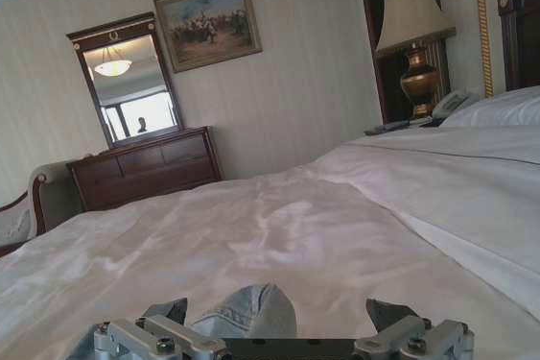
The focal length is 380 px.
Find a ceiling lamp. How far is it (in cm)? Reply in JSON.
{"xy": [117, 67], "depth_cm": 321.7}
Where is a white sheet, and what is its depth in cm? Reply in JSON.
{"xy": [307, 228], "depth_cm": 66.1}
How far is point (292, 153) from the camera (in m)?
3.52
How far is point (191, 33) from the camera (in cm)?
320.9
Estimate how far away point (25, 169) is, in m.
3.40
